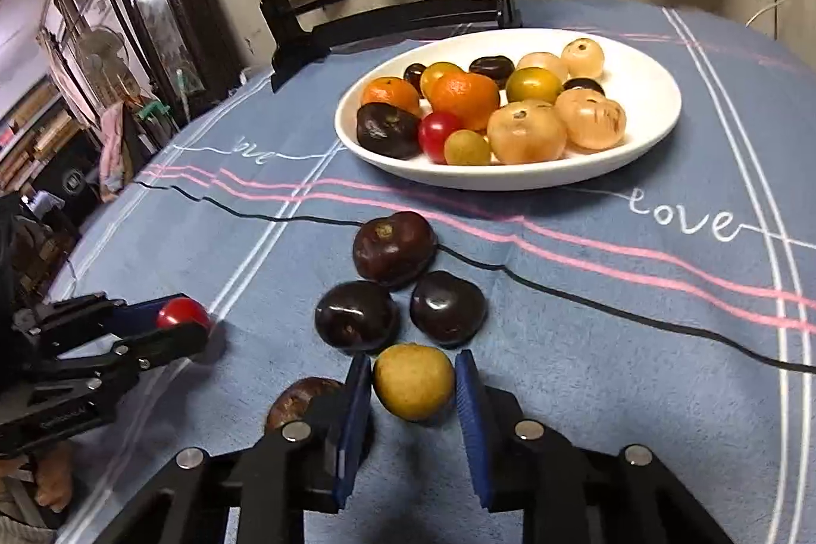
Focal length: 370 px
(1) Looking at the dark fruit @ (447, 306), how wide is it?
1) 17 millimeters
2) 31 millimeters
Solution: 2
(2) Estimate how far from the lens the dark fruit @ (447, 306) is.
1) 87 millimeters
2) 143 millimeters
3) 53 millimeters
Solution: 2
(3) How far away does the white plate sit from the point where this was shot?
1) 219 millimeters
2) 154 millimeters
Solution: 1
